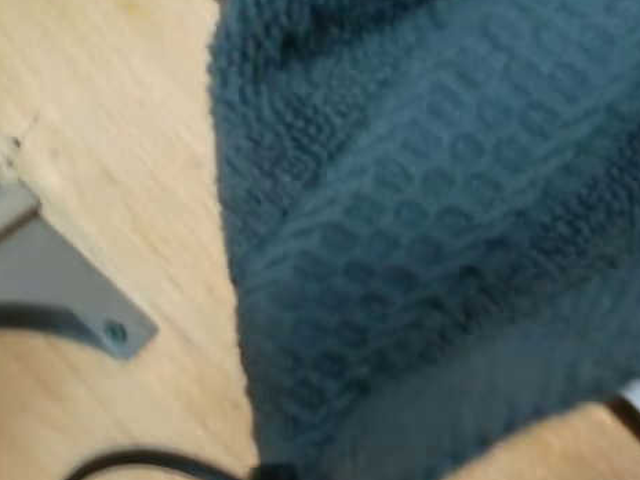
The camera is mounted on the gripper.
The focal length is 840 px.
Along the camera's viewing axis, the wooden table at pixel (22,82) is 284 mm out.
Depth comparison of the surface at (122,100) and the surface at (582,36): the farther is the surface at (122,100).
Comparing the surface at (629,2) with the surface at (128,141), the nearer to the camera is the surface at (629,2).
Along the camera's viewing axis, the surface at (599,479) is 294 mm out.
